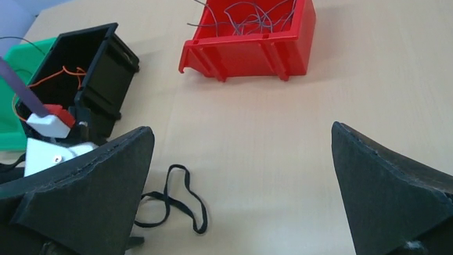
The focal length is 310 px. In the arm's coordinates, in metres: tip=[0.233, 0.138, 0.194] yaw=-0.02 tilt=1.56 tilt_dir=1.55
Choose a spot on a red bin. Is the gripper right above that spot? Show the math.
Red bin: pixel (220, 53)
Where the gripper would land: (322, 228)
Error right in the image ≈ -0.079 m
Error up in the image ≈ 0.191 m
Image right, in the arm's axes = (cos(yaw), sin(yaw)) = (cos(-0.02), sin(-0.02)) = (1.000, -0.020)
Image up, in the arm's axes = (-sin(yaw), cos(yaw)) = (0.020, 1.000)
Move = error right × image right + error up × image up = -0.079 × (1.000, -0.020) + 0.191 × (0.020, 1.000) = (-0.075, 0.193) m
New position = tip + move = (0.233, 0.138) + (-0.075, 0.193) = (0.158, 0.331) m
Length of the move = √((-0.075)² + 0.193²) = 0.207 m
Lined up (within 0.02 m)? 0.207 ≥ 0.02, so no
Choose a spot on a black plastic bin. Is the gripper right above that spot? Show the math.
Black plastic bin: pixel (108, 59)
Where the gripper would land: (322, 228)
Error right in the image ≈ -0.261 m
Error up in the image ≈ 0.246 m
Image right, in the arm's axes = (cos(yaw), sin(yaw)) = (cos(-0.02), sin(-0.02)) = (1.000, -0.020)
Image up, in the arm's axes = (-sin(yaw), cos(yaw)) = (0.020, 1.000)
Move = error right × image right + error up × image up = -0.261 × (1.000, -0.020) + 0.246 × (0.020, 1.000) = (-0.256, 0.251) m
New position = tip + move = (0.233, 0.138) + (-0.256, 0.251) = (-0.023, 0.389) m
Length of the move = √((-0.256)² + 0.251²) = 0.359 m
Lined up (within 0.02 m)? 0.359 ≥ 0.02, so no
